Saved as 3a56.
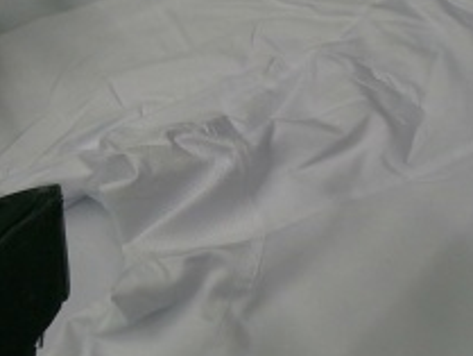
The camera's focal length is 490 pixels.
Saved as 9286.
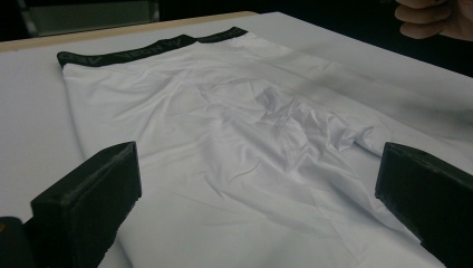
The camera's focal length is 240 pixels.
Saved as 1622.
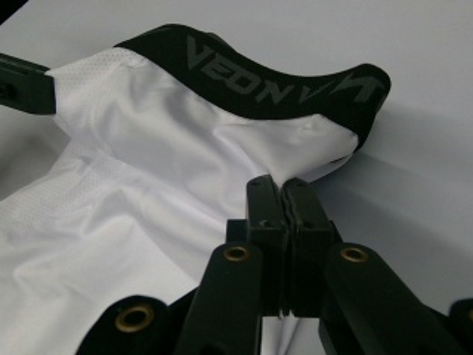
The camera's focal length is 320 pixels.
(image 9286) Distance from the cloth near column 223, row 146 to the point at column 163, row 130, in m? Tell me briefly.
Best guess: 0.061 m.
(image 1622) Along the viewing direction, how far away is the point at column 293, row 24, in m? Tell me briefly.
It's roughly 0.233 m from the lens.
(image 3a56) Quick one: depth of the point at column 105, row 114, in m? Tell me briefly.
0.284 m from the camera.
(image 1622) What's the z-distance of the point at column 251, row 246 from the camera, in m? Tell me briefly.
Maybe 0.072 m.
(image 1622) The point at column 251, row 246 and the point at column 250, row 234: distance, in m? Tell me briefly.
I get 0.005 m.
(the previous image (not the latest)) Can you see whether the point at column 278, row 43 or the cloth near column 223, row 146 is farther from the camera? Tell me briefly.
The more distant is the point at column 278, row 43.
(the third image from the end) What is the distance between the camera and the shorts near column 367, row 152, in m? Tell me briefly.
The shorts near column 367, row 152 sits about 0.236 m away.
